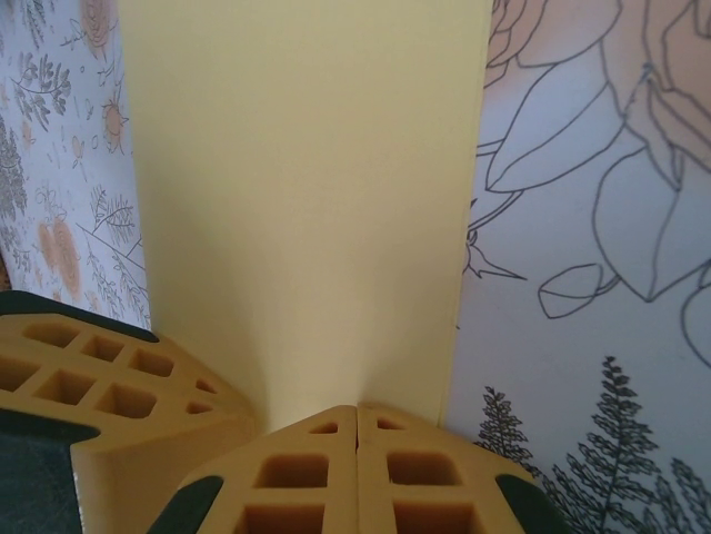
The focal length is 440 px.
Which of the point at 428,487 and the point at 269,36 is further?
the point at 269,36

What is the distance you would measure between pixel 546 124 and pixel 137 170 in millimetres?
128

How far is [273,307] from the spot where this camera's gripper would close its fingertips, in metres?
0.034

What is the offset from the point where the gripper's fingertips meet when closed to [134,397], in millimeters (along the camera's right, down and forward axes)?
(-50, -5, 3)

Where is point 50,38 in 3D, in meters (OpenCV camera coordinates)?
(-0.133, -0.099, 0.189)

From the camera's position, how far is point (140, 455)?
8.1 cm

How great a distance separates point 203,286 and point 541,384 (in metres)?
0.097

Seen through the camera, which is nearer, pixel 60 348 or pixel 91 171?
pixel 60 348

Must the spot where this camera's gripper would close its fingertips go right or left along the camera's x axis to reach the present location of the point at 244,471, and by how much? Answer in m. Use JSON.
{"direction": "left", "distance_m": 0.017}

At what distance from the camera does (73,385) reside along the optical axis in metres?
0.093

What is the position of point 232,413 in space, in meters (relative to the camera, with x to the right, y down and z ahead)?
(-0.029, 0.034, 0.103)

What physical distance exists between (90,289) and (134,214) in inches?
3.37

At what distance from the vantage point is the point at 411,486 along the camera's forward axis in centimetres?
6.1

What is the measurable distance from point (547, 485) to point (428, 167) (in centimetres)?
5.3

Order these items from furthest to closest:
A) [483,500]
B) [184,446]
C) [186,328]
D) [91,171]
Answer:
[91,171] → [186,328] → [184,446] → [483,500]

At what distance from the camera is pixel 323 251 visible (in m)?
0.091

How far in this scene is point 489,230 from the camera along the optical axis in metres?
0.066

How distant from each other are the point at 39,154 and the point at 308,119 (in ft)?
0.751

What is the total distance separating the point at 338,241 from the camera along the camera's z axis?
0.088 meters

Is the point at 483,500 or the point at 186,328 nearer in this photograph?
the point at 483,500

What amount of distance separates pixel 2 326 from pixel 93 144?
10.6 cm

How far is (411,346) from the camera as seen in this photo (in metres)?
0.081

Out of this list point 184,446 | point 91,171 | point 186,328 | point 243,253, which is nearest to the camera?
point 184,446

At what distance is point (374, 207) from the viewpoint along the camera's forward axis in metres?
0.080

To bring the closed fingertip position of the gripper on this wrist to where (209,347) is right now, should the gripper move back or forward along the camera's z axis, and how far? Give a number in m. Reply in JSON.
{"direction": "forward", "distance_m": 0.039}

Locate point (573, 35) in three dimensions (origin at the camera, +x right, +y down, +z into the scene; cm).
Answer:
(2.7, -2.8, 5.4)

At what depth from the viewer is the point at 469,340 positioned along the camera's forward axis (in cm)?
7.2
